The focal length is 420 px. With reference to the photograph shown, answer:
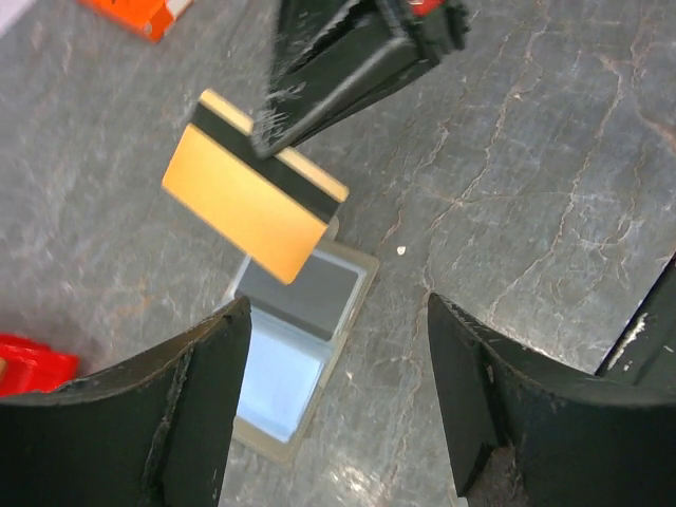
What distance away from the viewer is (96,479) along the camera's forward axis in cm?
5.9

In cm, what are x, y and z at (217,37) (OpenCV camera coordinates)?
(-12.9, -22.0, 41.7)

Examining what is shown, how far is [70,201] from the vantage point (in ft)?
1.28

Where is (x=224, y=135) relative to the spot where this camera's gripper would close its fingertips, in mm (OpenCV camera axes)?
(-53, -74, 39)

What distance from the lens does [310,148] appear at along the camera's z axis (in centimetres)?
35.5

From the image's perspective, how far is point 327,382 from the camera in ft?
0.97

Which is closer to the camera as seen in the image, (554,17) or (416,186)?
(416,186)

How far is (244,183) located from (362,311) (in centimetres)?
15.0

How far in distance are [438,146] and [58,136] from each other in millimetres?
381

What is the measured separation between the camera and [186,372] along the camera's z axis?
3.42 inches

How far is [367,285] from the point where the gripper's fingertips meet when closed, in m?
0.16

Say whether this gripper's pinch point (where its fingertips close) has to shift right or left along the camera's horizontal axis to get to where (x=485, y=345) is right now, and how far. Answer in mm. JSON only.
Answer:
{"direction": "right", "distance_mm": 35}

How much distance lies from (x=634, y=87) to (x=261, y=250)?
0.31 meters

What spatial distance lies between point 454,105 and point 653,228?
0.17 metres

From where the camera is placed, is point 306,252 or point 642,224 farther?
point 642,224

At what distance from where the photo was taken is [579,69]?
327 mm

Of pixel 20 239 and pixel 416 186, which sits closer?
pixel 416 186

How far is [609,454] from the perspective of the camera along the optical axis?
0.05 m

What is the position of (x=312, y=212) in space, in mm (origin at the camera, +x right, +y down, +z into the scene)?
(-14, -18, 182)

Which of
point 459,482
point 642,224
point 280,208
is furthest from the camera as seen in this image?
point 642,224

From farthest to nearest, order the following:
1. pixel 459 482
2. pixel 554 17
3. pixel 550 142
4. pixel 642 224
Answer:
pixel 554 17 → pixel 550 142 → pixel 642 224 → pixel 459 482

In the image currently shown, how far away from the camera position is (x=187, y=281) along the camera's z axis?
340mm

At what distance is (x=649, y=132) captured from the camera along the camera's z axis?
0.30 m

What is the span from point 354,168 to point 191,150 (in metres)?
0.17

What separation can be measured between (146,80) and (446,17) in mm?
377

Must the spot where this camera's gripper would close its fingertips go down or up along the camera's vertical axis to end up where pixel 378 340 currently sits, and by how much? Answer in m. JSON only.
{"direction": "down", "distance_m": 0.042}

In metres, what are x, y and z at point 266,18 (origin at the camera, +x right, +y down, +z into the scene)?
(-0.078, -0.236, 0.411)
